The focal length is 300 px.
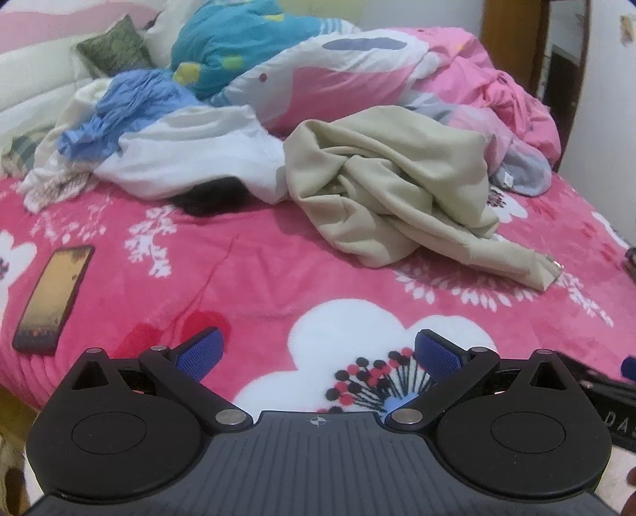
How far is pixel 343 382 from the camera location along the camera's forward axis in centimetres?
20.7

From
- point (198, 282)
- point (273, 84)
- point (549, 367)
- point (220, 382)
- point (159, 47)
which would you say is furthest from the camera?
point (159, 47)

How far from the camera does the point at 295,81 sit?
0.547 meters

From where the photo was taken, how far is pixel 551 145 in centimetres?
77.3

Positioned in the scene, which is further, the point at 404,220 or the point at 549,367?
the point at 404,220

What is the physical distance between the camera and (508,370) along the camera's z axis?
79 millimetres

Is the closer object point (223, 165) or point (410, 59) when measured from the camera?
point (223, 165)

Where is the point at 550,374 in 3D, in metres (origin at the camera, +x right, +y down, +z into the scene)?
(0.076, 0.038, 0.071)

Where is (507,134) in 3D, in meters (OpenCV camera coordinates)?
(0.436, -0.294, 0.541)

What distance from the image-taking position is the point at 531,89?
5.923ft

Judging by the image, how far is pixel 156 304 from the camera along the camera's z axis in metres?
0.241

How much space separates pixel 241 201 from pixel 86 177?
336 millimetres

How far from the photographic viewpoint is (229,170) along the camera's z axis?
36.5cm

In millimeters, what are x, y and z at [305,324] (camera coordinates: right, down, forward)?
(-12, 54, 249)

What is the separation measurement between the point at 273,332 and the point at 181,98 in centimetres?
53.1

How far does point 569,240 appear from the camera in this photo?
442 millimetres

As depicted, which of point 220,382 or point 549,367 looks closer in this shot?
point 549,367

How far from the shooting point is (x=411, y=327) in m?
0.254

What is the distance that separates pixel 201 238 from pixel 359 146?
8.53 inches

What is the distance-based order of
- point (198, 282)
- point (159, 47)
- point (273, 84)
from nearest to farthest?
point (198, 282), point (273, 84), point (159, 47)

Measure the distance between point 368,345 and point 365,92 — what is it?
564mm

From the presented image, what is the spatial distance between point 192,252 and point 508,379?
31.0 cm

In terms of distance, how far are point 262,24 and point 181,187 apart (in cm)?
52.2
